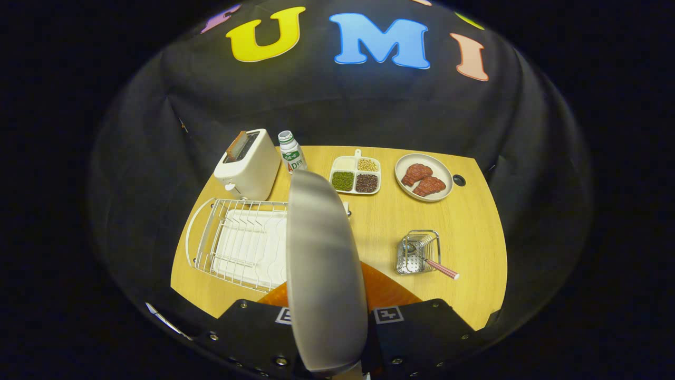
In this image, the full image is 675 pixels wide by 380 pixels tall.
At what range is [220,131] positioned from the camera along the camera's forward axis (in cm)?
61.1

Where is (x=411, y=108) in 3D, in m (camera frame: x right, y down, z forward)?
(0.264, -0.390, 0.545)

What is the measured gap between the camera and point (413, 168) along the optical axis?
52.5 cm

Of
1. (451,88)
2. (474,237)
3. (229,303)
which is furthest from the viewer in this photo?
(451,88)

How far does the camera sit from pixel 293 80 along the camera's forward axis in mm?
451

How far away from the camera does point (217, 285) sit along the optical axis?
1.114ft

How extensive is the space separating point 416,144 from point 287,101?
0.584 metres

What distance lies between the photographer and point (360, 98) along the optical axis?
0.531 metres

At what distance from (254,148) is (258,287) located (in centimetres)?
41.8

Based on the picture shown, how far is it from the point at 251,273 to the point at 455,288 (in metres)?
0.531

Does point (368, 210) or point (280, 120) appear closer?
point (368, 210)

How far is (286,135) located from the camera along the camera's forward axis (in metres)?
0.401

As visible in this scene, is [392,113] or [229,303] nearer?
[229,303]

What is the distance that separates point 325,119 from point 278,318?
699 mm

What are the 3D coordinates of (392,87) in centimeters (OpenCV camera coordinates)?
(17.6, -44.2, 47.6)

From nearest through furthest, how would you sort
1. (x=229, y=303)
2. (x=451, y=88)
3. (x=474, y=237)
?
1. (x=229, y=303)
2. (x=474, y=237)
3. (x=451, y=88)

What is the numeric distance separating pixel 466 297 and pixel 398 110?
29.50 inches

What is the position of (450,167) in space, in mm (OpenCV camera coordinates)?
(398, -124, 542)

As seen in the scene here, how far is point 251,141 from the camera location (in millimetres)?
431

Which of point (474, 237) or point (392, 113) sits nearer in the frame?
point (474, 237)

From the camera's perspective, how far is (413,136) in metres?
0.666

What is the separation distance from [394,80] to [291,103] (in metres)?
0.388

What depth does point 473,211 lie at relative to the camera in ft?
1.412
